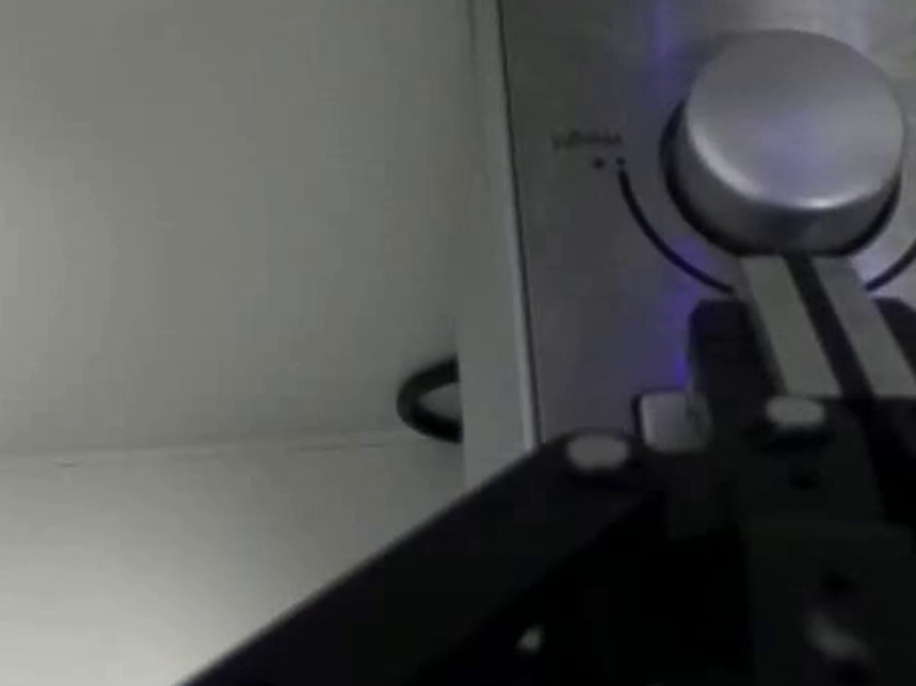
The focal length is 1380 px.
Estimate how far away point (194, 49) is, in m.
0.294
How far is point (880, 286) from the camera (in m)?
0.183
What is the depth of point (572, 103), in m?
0.197
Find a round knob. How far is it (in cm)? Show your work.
Pixel: (792, 117)
Opposite edges: (671, 142), (904, 142)
Size in pixels = 904 - 671 = 233 px
True size ~ 3.1 cm
Distance = focal length * true size / size in pixels = 1380 * 3.1 / 233 = 18.4 cm
